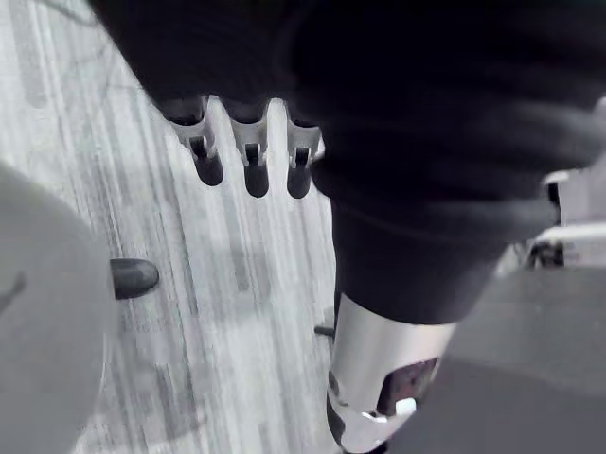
(1) Is the camera closer to point (x=126, y=243) than to point (x=359, y=424)? Return JSON.
Solution: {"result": false}
(2) Depth estimate for point (x=313, y=272), please. I need it in metres. Return JSON.
Solution: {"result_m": 0.848}
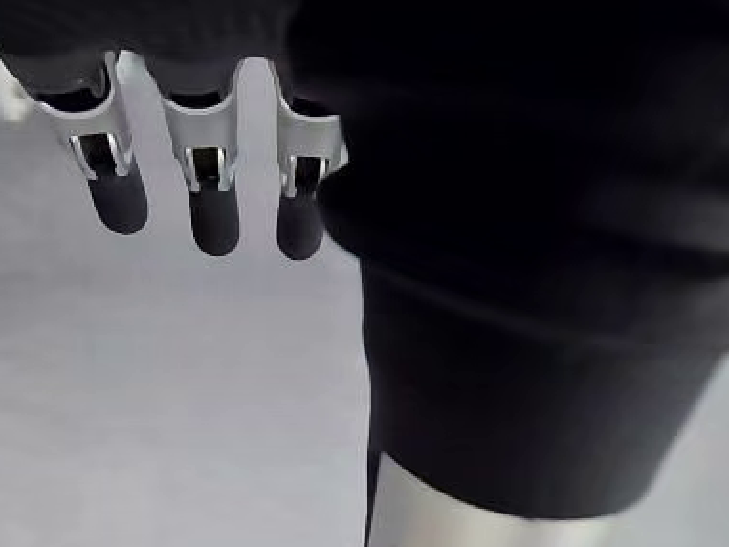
(3) Is the camera closer to point (x=41, y=435) than to point (x=39, y=50)? Return JSON.
Solution: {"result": false}
(4) Depth estimate for point (x=402, y=373), please. I need it in metres. Return JSON.
Solution: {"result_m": 0.059}
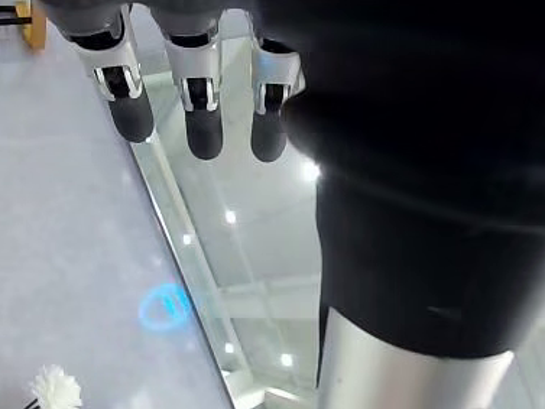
(5) Is the camera closer to point (x=375, y=291) than to point (x=48, y=44)? Return JSON.
Solution: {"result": true}
(6) Depth estimate for point (x=96, y=71), please. I need it in metres. Return JSON.
Solution: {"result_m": 0.137}
